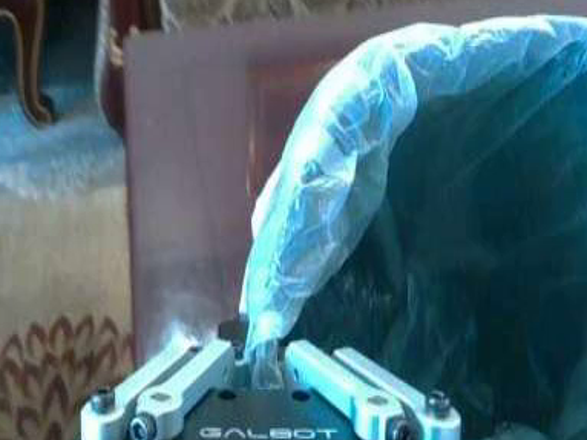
What is the distance between the camera and the spot at (544,304)?
About 293 mm
the depth at the spot at (222,422)?
About 132 mm
What's the distance from my viewpoint to the spot at (66,354)?
About 1097 mm
Next, the distance between the spot at (350,163) and the spot at (66,354).
About 1093 mm
is the camera less than 82 mm away from the spot at (350,163)
No
